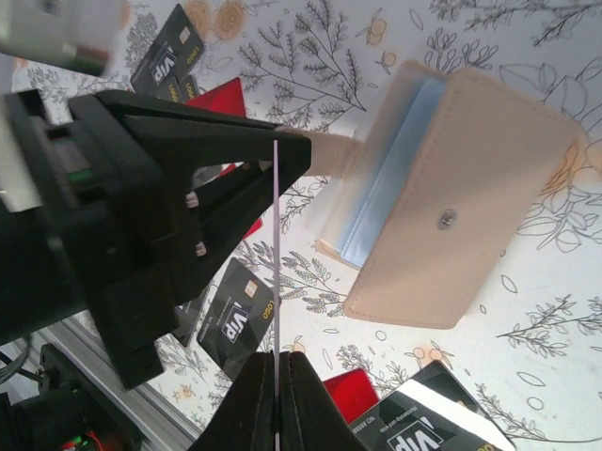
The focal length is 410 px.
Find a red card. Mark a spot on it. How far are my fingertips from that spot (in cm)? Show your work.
Where the fingertips would meet: at (282, 372), depth ≈ 9.5 cm
Red card: at (351, 390), depth ≈ 24.7 cm
Forward = object depth − fingertip depth = 24.7 − 9.5 = 15.2 cm
Right of the fingertips ≈ 4.5 cm
Down from the fingertips ≈ 6.5 cm
Total distance = √(forward² + right² + down²) = √(15.2² + 4.5² + 6.5²) = 17.1 cm
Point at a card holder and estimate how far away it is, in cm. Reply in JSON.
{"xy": [498, 140], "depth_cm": 15.1}
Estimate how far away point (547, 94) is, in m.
0.179
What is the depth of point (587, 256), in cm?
17.3
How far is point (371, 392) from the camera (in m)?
0.239
